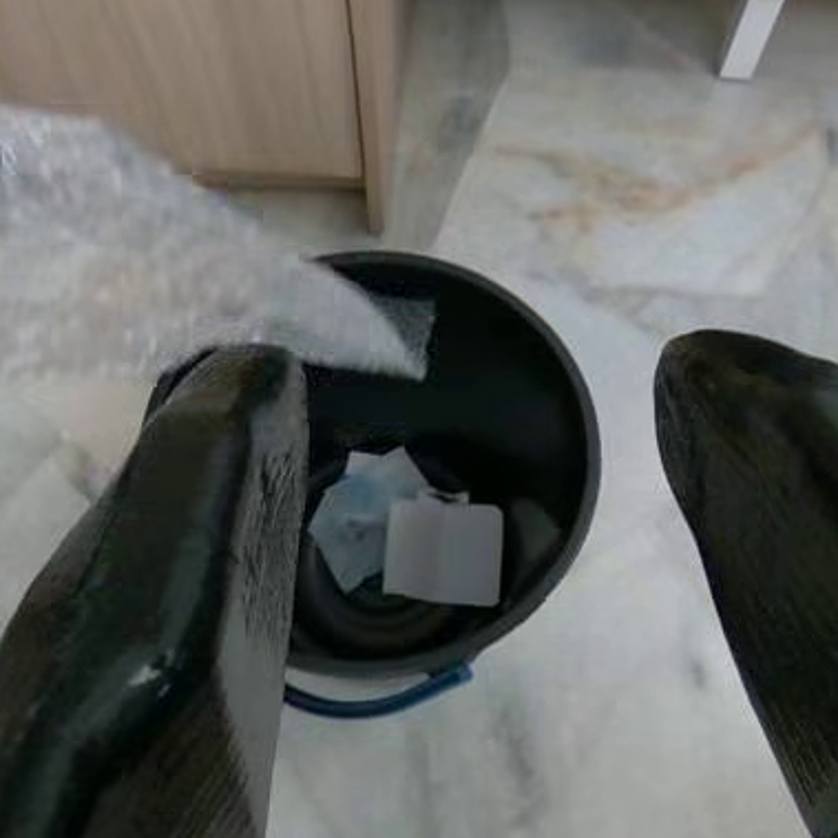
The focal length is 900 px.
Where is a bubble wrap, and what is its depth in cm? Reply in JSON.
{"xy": [142, 273], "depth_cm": 31.1}
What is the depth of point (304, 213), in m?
0.994
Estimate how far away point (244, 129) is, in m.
0.850
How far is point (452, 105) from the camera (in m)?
1.044
